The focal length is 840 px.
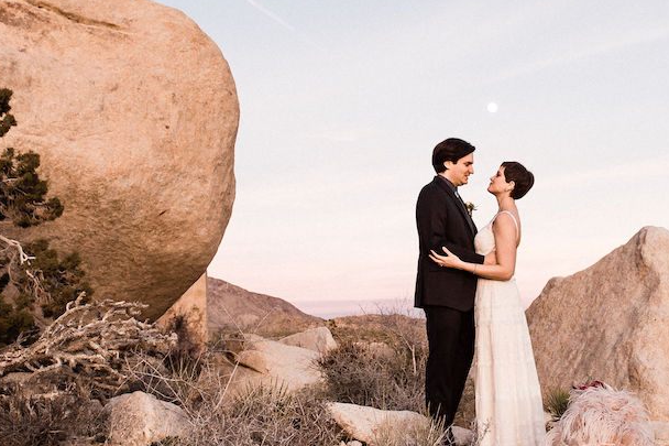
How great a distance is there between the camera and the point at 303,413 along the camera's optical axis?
615cm

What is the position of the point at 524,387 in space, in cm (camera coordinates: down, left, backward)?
(123, -144, -635)

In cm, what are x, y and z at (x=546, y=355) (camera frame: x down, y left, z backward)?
(159, -257, -1011)

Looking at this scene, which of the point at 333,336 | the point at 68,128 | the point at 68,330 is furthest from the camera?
the point at 333,336

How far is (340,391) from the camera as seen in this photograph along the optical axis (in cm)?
1050

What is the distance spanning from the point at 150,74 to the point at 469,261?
5392mm

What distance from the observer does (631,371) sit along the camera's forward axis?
8722mm

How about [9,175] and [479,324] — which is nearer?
[479,324]

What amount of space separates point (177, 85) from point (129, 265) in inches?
89.3

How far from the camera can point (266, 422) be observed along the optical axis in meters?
5.73

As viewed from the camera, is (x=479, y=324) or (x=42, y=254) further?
(x=42, y=254)

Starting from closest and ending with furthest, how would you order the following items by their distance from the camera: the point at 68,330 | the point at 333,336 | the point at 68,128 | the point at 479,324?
the point at 479,324, the point at 68,330, the point at 68,128, the point at 333,336

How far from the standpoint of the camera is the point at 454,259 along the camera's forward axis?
6.43 m

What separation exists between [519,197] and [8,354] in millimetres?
4534

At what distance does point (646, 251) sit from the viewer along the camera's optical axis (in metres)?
9.60

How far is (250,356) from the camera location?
38.6ft

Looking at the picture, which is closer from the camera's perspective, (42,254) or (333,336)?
(42,254)

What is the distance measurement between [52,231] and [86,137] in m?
1.15

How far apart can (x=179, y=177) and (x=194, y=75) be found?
135 centimetres

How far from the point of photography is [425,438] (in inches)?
221

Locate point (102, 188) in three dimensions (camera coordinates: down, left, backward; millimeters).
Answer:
(-405, 2598, -9815)

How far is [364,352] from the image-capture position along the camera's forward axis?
12250 millimetres

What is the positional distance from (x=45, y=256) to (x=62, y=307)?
546 mm
